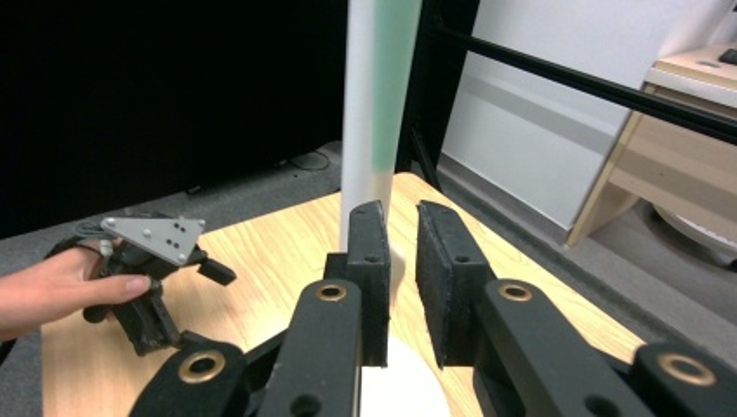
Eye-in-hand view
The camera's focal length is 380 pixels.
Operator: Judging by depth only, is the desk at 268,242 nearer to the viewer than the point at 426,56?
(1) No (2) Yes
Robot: 2
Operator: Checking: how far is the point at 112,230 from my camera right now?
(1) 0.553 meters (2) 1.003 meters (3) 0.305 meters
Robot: 3
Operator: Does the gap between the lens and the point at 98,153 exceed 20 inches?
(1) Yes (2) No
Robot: 1
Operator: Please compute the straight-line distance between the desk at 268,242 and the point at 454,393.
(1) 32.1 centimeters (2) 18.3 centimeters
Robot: 1
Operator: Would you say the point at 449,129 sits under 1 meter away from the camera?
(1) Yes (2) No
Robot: 2
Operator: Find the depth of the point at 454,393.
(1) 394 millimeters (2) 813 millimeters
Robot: 1
